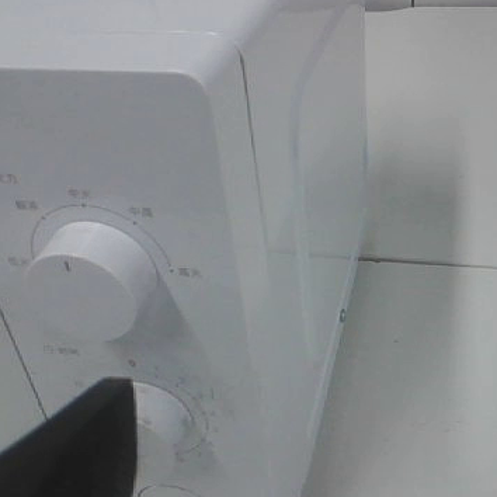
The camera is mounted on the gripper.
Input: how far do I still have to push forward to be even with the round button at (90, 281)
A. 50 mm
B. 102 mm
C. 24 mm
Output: B
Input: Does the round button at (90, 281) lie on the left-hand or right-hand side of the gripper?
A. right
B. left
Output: B
